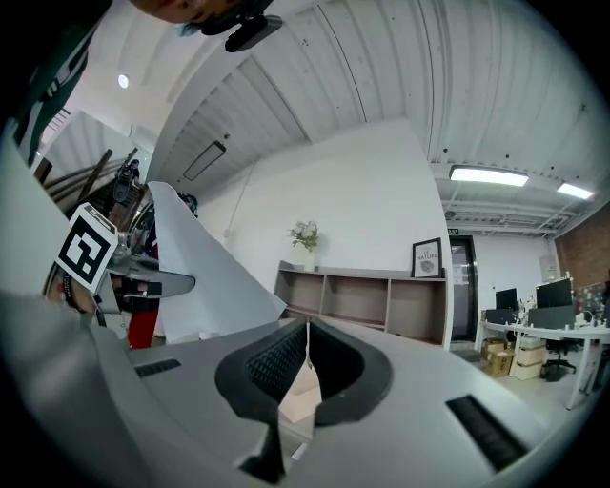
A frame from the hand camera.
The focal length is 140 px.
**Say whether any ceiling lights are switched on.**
Yes, they are.

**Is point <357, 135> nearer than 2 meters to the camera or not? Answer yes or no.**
yes

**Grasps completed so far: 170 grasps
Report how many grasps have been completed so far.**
So far, 170 grasps have been completed.

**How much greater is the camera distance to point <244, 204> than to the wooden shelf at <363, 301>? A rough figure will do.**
roughly 0.95 meters

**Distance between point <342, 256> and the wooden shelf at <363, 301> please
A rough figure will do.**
roughly 0.30 meters

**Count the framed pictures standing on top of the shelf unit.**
One

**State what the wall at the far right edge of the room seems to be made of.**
It seems to be made of brick.

